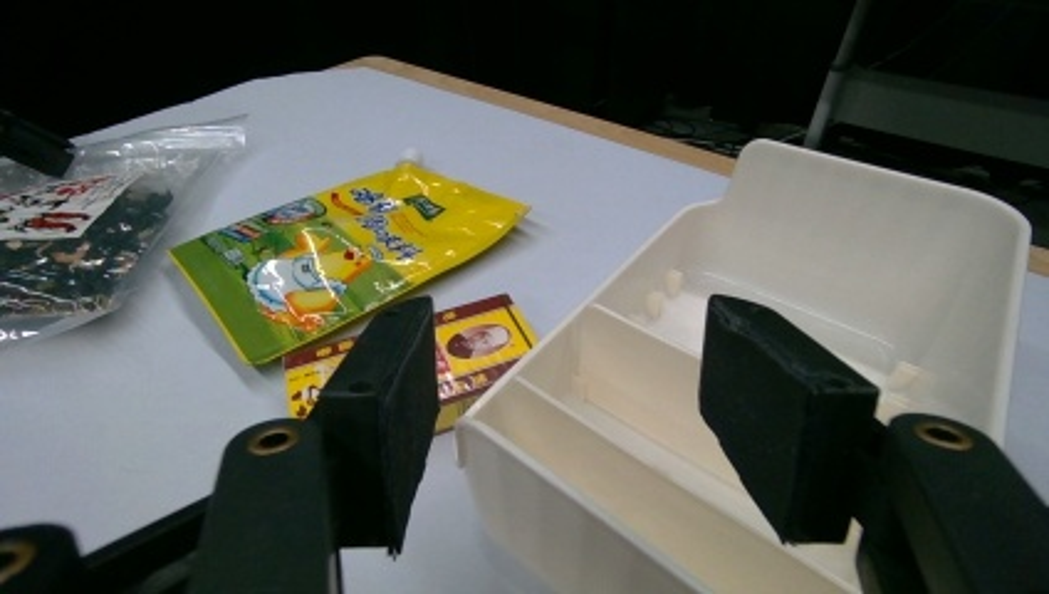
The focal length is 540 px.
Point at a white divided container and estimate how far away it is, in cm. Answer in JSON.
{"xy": [891, 211], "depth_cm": 26.0}
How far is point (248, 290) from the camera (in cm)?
30.6
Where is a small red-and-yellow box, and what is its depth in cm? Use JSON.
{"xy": [478, 340], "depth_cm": 27.1}
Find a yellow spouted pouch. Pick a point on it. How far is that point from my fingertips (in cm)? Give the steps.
Where the fingertips would meet: at (566, 329), depth: about 11.2 cm
Yellow spouted pouch: at (335, 248), depth: about 33.8 cm
Forward = object depth - fingertip depth = 33.8 - 11.2 = 22.6 cm
Right of the fingertips: about -12.7 cm
Down from the fingertips: about -3.7 cm
Straight-line distance = sqrt(forward^2 + right^2 + down^2) = sqrt(22.6^2 + (-12.7)^2 + (-3.7)^2) = 26.2 cm
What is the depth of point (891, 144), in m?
1.765
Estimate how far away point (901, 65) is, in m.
1.615
